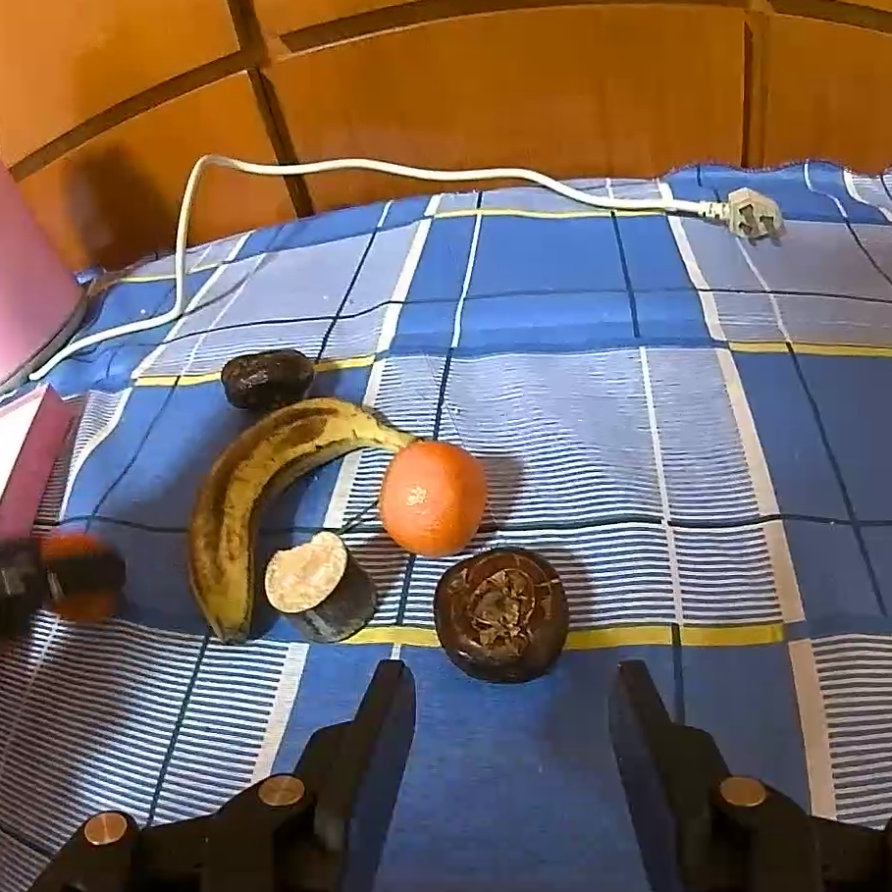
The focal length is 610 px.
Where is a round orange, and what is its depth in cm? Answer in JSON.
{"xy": [433, 487], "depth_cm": 20.2}
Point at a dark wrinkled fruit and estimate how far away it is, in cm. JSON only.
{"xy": [264, 380], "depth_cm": 26.9}
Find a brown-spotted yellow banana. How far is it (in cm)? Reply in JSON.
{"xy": [296, 438], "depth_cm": 24.8}
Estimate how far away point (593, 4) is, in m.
0.322
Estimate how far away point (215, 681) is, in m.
0.198
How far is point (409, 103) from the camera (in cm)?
39.2
